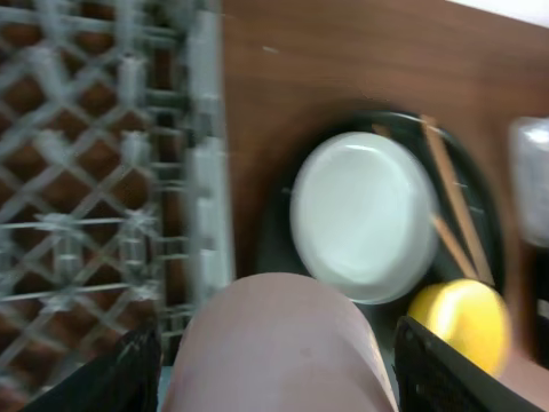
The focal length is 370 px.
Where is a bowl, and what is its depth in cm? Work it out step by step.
Location: (363, 200)
Endpoints: (364, 133), (364, 302)
Span in the image = 302 − 133 = 169 px
Real span ≈ 18.6 cm
Distance = focal length × real span / span in the image = 370 × 18.6 / 169 = 40.7 cm
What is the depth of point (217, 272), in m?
0.264
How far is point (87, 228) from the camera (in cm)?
30.8
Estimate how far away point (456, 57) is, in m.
0.520
